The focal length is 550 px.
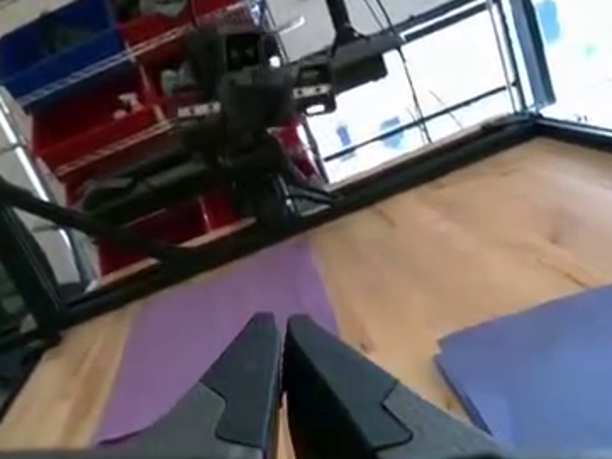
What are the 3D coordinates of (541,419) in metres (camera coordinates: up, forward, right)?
(-0.106, 0.321, 0.130)

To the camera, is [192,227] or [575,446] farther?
[192,227]

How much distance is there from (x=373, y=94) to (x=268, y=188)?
2672 millimetres

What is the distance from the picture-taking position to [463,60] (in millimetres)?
3296

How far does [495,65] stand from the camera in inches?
130.88

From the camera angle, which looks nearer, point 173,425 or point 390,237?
point 173,425

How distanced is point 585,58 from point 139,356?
3447mm

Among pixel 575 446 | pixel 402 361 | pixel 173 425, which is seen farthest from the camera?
pixel 402 361

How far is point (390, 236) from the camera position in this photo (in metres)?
0.643

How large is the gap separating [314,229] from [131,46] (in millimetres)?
1769

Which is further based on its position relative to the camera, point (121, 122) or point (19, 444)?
point (121, 122)

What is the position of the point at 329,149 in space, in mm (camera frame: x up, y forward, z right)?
(472, 3345, 129)

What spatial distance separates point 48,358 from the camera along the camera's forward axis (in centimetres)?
67.6

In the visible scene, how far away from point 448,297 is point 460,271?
41 millimetres

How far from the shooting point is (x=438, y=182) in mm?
748

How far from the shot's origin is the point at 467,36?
3261 millimetres

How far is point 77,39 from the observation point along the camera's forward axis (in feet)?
7.133

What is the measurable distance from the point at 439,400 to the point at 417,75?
312.8cm

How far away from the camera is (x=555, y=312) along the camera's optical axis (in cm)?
40.6

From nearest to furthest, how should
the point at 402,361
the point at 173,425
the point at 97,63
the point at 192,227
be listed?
1. the point at 173,425
2. the point at 402,361
3. the point at 192,227
4. the point at 97,63

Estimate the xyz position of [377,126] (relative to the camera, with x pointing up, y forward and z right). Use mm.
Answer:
(605, 3340, 404)

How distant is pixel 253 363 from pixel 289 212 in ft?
2.285

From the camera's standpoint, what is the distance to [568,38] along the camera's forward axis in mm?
3310
